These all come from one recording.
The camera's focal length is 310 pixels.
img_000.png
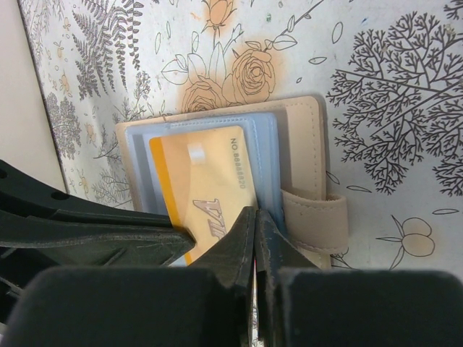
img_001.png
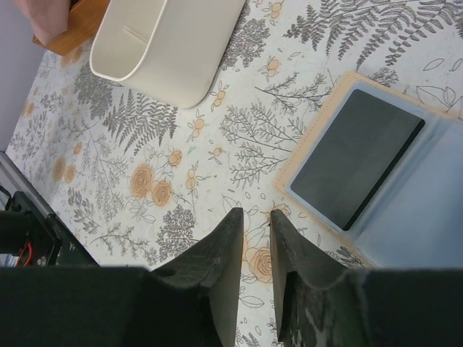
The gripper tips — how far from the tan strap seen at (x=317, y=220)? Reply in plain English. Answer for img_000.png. Roughly 3.3 cm.
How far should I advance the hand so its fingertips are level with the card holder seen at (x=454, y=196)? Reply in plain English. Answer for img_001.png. Looks like 1.9 cm.
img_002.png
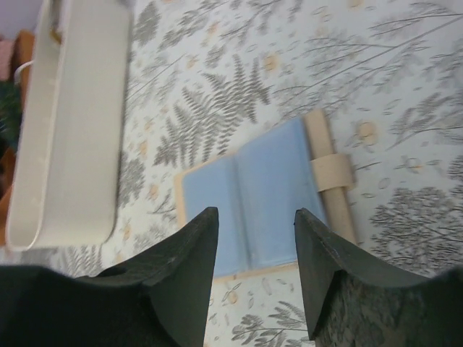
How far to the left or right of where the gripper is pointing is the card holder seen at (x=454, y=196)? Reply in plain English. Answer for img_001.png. About 10.8 cm to the right, I think.
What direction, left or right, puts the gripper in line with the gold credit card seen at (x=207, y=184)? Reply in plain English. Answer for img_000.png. I'd say left.
